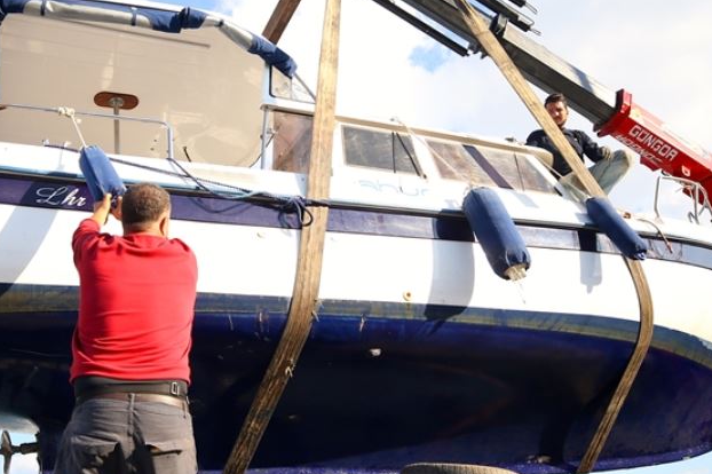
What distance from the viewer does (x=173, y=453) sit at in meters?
2.76

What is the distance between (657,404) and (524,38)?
448 centimetres

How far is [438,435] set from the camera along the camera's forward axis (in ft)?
23.6

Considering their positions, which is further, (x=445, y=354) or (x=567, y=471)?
(x=567, y=471)

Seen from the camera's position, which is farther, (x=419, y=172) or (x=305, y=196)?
(x=419, y=172)

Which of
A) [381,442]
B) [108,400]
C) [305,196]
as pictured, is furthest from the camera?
[381,442]

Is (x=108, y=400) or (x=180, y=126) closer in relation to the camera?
(x=108, y=400)

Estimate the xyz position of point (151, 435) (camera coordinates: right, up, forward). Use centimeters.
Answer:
(-73, -70, 271)

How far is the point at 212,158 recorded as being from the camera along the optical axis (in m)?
8.16

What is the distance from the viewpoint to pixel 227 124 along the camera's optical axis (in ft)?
24.6

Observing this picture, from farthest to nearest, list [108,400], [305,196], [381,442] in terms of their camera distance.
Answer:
[381,442] → [305,196] → [108,400]

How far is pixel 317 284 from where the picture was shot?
5.71 m

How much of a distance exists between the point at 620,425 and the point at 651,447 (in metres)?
0.70

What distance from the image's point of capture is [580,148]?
28.1 feet

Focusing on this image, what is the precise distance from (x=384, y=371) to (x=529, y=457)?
2220mm

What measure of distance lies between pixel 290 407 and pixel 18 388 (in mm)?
2114

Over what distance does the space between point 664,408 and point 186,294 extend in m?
6.30

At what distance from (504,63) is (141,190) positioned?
5.90 m

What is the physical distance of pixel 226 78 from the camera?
6867mm

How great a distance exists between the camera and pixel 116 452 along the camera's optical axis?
8.79ft

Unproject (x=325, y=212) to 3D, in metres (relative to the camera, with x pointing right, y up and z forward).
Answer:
(-0.25, 0.19, 5.96)

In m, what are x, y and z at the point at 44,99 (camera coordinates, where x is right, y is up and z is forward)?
(-2.82, 1.25, 6.63)

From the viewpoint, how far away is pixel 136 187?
308cm
